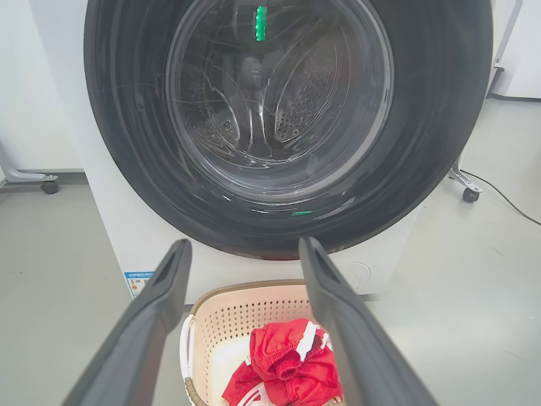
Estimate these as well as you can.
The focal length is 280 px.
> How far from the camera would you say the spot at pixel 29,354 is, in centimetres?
48.2 cm
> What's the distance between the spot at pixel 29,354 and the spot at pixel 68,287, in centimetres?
16.6 cm
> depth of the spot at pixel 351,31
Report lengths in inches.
14.3 in
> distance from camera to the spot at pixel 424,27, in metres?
0.291 m
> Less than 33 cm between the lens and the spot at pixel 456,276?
no
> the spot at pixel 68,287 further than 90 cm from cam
no
